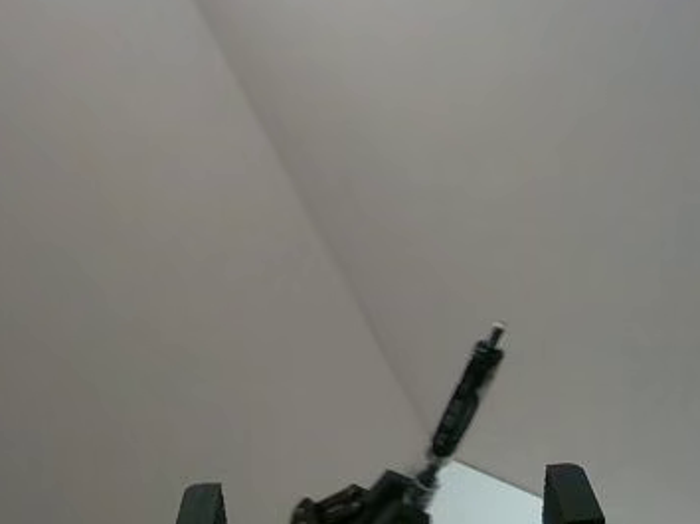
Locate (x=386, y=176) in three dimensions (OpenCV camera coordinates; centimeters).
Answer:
(3.5, -8.1, 74.2)

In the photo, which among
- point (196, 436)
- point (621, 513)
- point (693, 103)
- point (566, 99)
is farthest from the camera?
point (196, 436)

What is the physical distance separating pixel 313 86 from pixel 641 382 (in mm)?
421

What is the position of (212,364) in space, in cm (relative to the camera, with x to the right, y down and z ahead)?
(-16.0, 12.0, 91.0)

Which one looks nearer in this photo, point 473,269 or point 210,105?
point 473,269

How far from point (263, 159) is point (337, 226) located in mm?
120

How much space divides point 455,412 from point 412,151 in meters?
0.41

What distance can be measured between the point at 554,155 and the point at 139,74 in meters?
0.53

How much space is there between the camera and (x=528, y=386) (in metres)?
0.72

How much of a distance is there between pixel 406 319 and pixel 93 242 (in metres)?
0.35

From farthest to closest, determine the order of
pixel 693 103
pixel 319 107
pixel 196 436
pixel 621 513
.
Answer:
pixel 196 436 > pixel 319 107 > pixel 621 513 > pixel 693 103

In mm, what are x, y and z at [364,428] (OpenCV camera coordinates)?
(20, 214, 1002)

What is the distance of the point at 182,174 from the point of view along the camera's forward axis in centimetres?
89.3

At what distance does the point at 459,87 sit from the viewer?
1.858ft

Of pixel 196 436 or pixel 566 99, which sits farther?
pixel 196 436

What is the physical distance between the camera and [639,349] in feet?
1.78

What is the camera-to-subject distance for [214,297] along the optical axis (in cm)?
91.1

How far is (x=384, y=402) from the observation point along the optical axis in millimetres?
1015

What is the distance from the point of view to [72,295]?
33.03 inches

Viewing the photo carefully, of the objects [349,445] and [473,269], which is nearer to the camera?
[473,269]

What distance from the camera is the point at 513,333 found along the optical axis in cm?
68.8

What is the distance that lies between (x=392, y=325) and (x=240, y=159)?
26.8 centimetres

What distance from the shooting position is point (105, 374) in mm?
855
